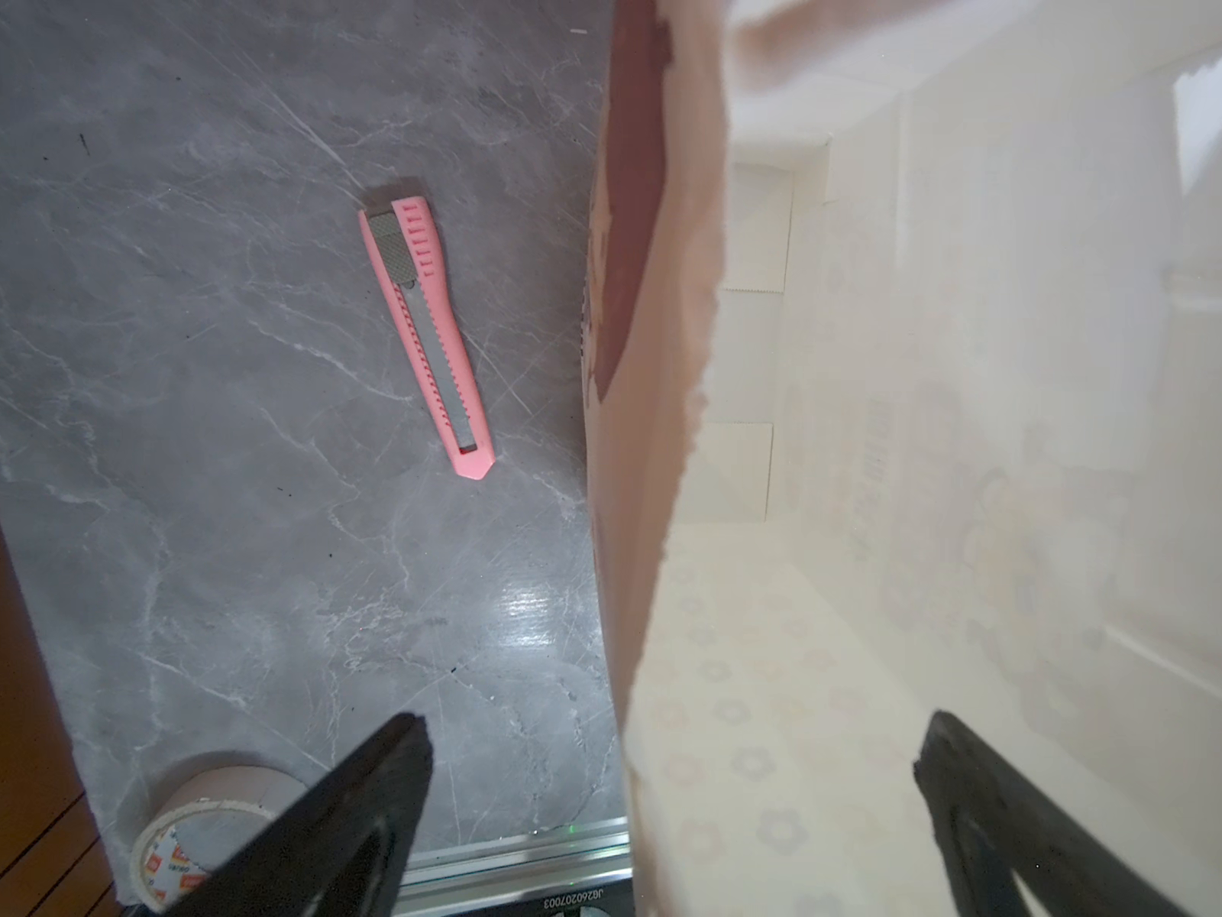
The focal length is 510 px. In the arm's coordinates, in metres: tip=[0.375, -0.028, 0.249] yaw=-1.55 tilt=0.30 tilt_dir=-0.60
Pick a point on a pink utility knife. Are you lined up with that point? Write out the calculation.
Pink utility knife: pixel (425, 334)
Going straight down, the gripper lands at: (602, 450)
Error right in the image: about -0.095 m
Error up in the image: about 0.068 m
Image right, in the arm's axes = (cos(yaw), sin(yaw)) = (cos(-1.55), sin(-1.55)) = (0.021, -1.000)
Image up, in the arm's axes = (-sin(yaw), cos(yaw)) = (1.000, 0.021)
Move = error right * image right + error up * image up = -0.095 * (0.021, -1.000) + 0.068 * (1.000, 0.021) = (0.066, 0.096) m
New position = tip + move = (0.375, -0.028) + (0.066, 0.096) = (0.441, 0.068) m
Length of the move = sqrt(0.066^2 + 0.096^2) = 0.116 m
Lined up (within 0.02 m)? 0.116 >= 0.02, so no
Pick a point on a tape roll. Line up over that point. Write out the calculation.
Tape roll: pixel (192, 824)
Going straight down, the gripper lands at: (602, 450)
Error right in the image: about -0.255 m
Error up in the image: about -0.205 m
Image right, in the arm's axes = (cos(yaw), sin(yaw)) = (cos(-1.55), sin(-1.55)) = (0.021, -1.000)
Image up, in the arm's axes = (-sin(yaw), cos(yaw)) = (1.000, 0.021)
Move = error right * image right + error up * image up = -0.255 * (0.021, -1.000) + (-0.205) * (1.000, 0.021) = (-0.210, 0.251) m
New position = tip + move = (0.375, -0.028) + (-0.210, 0.251) = (0.165, 0.223) m
Length of the move = sqrt((-0.210)^2 + 0.251^2) = 0.327 m
Lined up already (within 0.02 m)? 0.327 >= 0.02, so no
